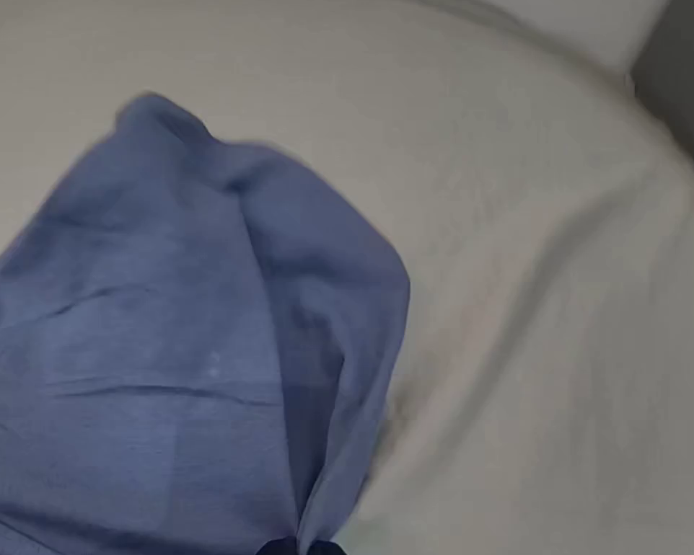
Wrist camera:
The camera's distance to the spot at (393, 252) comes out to 18.0cm.
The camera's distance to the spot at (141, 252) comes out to 15.0cm.
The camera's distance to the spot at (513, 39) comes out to 60.6cm.
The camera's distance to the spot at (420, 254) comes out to 19.5cm.
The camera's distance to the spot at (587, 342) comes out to 19.5cm.
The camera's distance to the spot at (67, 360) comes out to 12.1cm.
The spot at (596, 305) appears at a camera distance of 21.6cm.
